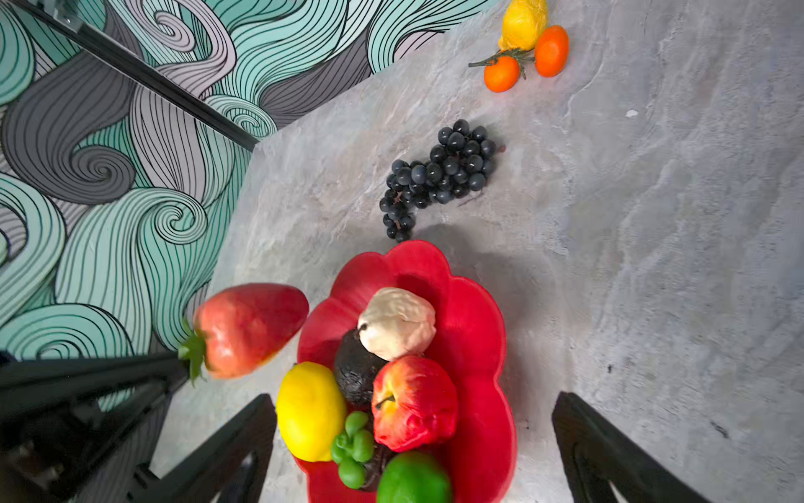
Operator: How far would my fingertips travel in a straight line to get to the fruit bowl at (478,456)? Round it. Tell me briefly.
Robot: The Euclidean distance from the gripper fingertips to the fruit bowl at (478,456) is 16 centimetres.
Operator: Operator check: the lemon at (311,404) left or right of TCP? Tell me briefly.
Robot: The lemon at (311,404) is positioned to the gripper's left.
Operator: Do you know how far the fingertips are from the red fruit at (414,400)? Round it. Tell me briefly.
Robot: Measured at the fingertips, my distance to the red fruit at (414,400) is 13 centimetres.
